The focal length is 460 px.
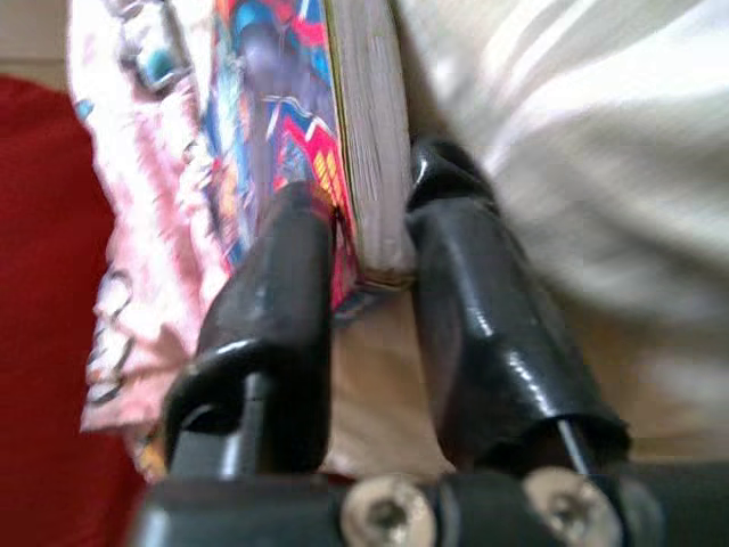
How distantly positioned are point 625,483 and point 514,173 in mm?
48

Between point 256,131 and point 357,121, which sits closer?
point 357,121

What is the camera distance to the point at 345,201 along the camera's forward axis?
8.0cm

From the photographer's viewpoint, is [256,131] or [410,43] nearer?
[410,43]

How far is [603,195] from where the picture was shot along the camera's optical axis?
0.215 ft

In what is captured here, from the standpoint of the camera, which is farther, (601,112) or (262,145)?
(262,145)

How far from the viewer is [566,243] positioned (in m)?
0.074

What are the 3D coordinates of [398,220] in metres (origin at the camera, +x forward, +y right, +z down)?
(0.080, 0.007, -0.009)

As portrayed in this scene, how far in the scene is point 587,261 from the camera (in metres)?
0.073

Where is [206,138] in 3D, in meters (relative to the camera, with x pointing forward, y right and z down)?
(0.234, -0.079, -0.068)

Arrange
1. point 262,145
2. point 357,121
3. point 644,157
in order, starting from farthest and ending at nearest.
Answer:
point 262,145 > point 357,121 > point 644,157

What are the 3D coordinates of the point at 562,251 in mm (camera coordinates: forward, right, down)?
(75, 34, -3)

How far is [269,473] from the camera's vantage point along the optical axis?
2.56 inches

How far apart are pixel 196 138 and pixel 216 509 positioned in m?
0.247

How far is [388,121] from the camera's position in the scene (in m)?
0.081

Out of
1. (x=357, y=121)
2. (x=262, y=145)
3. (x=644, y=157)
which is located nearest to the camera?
(x=644, y=157)

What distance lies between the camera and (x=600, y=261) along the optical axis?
0.071 metres

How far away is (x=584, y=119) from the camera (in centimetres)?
6.4

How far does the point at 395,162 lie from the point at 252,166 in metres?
0.092

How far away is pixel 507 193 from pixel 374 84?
1.22 inches

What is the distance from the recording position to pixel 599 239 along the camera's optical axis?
0.069 meters

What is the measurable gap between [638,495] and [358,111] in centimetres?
7.0

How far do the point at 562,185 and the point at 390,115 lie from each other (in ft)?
0.105
